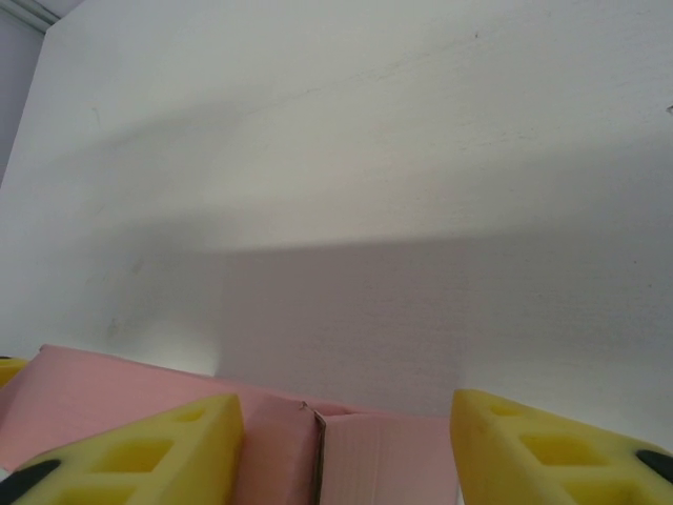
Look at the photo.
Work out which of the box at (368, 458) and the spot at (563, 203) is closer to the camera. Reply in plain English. The box at (368, 458), it seems.
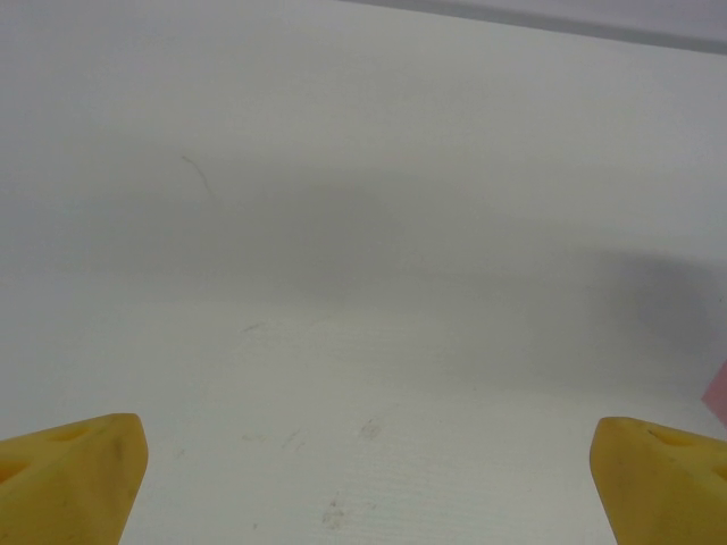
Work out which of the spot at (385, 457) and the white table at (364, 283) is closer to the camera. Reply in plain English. The spot at (385, 457), it seems.
